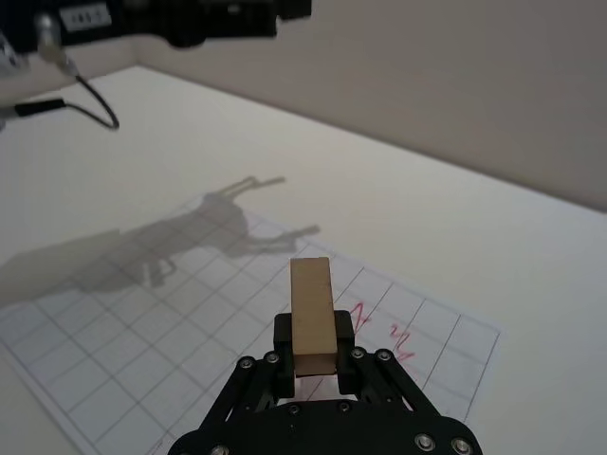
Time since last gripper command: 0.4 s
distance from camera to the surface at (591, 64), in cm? Close to 29.4 centimeters.
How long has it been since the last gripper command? It has been 0.4 s since the last gripper command.
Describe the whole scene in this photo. A black gripper holds a tan rectangular block above a white surface. A sheet of paper with a hand-drawn-looking grid and some red marks lies on the surface, with a shadow falling across it. Part of a dark device with a cable shows at the upper left, and a plain pale wall is behind.
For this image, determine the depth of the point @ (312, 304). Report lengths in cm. The point @ (312, 304) sits about 16.2 centimeters away.
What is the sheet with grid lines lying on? A white surface
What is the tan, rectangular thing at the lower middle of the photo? It is a block that looks like it is made of wood.
